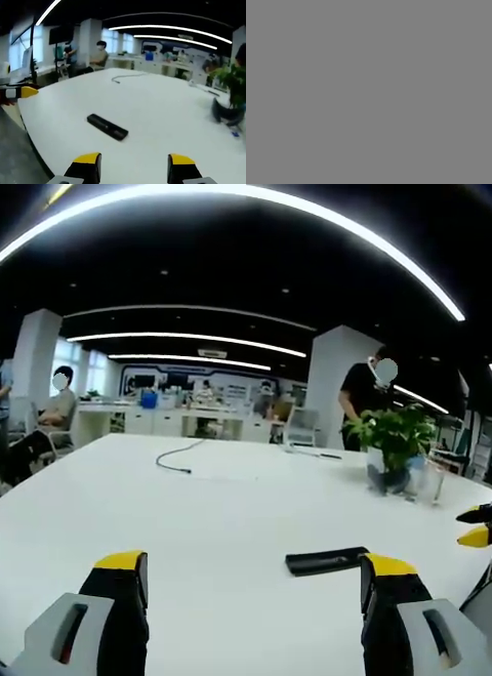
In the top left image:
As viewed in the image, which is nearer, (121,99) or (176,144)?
(176,144)

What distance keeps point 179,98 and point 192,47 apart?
4.65 metres

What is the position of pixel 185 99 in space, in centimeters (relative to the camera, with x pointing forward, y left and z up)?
(52.5, -34.6, -3.7)

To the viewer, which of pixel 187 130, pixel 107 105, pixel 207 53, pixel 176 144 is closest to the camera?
pixel 176 144

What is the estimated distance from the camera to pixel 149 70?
8.888ft

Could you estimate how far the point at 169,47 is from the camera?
435.3 cm

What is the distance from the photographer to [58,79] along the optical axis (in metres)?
1.94

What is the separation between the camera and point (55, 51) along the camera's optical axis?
1.62 meters

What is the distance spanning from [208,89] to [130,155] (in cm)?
91.2

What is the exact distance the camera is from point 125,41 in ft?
16.73

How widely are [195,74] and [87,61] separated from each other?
3.10 meters

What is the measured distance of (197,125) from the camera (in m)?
0.31

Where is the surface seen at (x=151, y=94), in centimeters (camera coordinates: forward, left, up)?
(57.0, -15.4, -1.3)

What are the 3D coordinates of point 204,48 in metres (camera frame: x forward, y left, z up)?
(3.403, -3.429, 2.013)

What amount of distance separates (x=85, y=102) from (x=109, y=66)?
2.89 meters

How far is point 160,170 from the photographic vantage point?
17.5cm

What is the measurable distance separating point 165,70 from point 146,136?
2935 millimetres

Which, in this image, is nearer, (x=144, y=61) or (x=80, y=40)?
(x=144, y=61)

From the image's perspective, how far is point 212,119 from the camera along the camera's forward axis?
333mm

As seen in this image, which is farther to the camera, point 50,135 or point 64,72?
point 64,72

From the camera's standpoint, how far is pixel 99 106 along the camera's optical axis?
43.9 centimetres

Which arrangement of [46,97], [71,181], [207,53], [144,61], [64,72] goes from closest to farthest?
[71,181] < [46,97] < [64,72] < [144,61] < [207,53]

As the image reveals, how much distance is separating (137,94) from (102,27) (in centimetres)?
426.4
